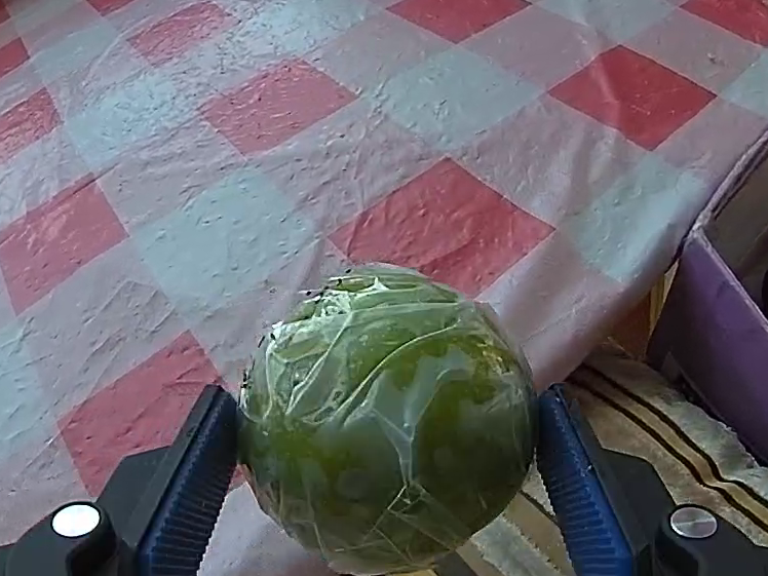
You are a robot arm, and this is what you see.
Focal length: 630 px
open gripper how much for the green fruit at <387, 406>, in meters?
around 0.052 m
